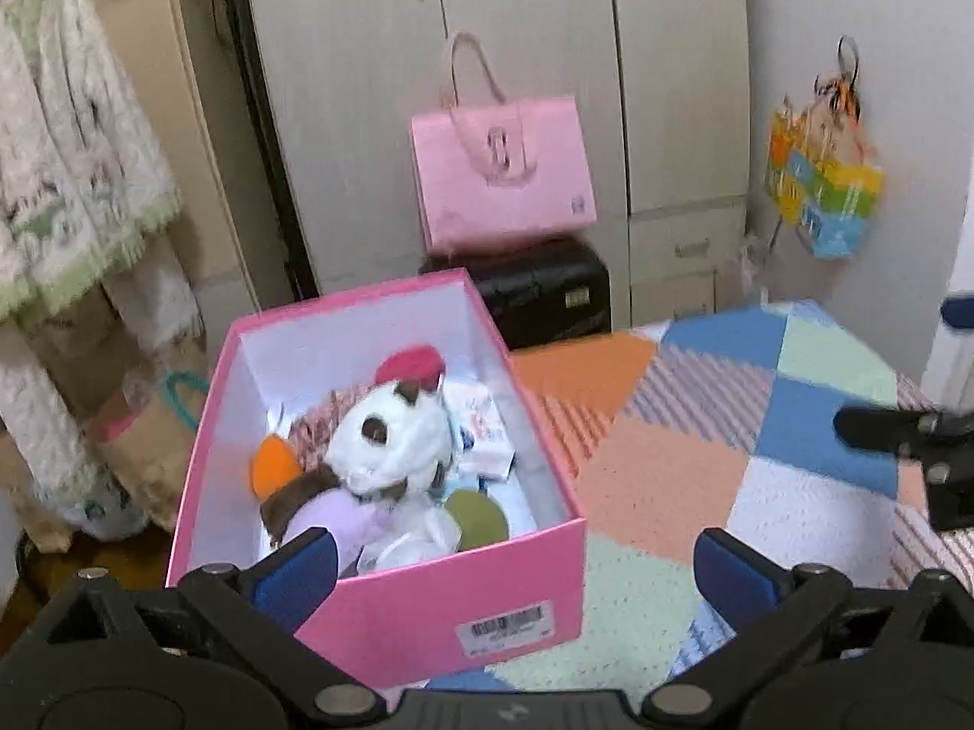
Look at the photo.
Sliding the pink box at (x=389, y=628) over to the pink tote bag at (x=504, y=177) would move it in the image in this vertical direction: up.
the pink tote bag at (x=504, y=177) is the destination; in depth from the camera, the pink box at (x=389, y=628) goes farther
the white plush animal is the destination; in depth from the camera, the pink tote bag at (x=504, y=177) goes closer
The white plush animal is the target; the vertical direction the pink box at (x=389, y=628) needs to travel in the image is up.
